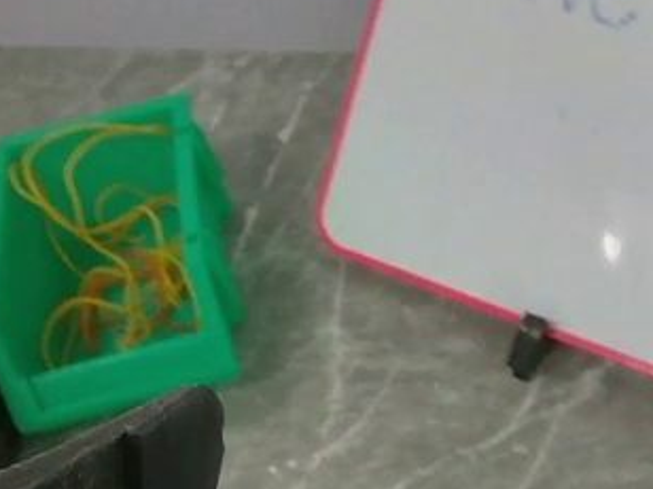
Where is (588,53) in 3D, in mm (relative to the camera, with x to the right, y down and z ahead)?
(139, -102, 477)

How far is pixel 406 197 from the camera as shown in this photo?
54.2cm

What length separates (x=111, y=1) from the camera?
758 mm

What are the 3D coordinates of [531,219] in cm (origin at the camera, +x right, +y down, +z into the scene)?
(11.1, -1.4, 49.1)

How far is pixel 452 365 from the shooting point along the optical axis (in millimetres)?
513

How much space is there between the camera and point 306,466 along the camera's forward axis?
0.496m

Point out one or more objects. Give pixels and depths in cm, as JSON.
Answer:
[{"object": "green bin", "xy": [102, 379], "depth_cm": 51.7}]

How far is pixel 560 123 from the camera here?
48.4 cm

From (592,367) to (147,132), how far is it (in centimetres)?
30.2

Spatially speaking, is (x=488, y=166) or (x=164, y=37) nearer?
(x=488, y=166)

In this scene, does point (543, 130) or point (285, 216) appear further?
point (285, 216)

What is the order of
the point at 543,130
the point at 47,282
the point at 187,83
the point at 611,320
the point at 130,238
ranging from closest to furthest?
the point at 611,320
the point at 543,130
the point at 47,282
the point at 130,238
the point at 187,83

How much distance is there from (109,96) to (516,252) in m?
0.383

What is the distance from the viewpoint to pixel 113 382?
0.517 m

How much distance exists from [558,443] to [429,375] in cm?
8.5

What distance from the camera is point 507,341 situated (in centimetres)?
51.3

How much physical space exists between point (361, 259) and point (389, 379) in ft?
0.262

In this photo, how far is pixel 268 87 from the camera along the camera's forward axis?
71.2cm
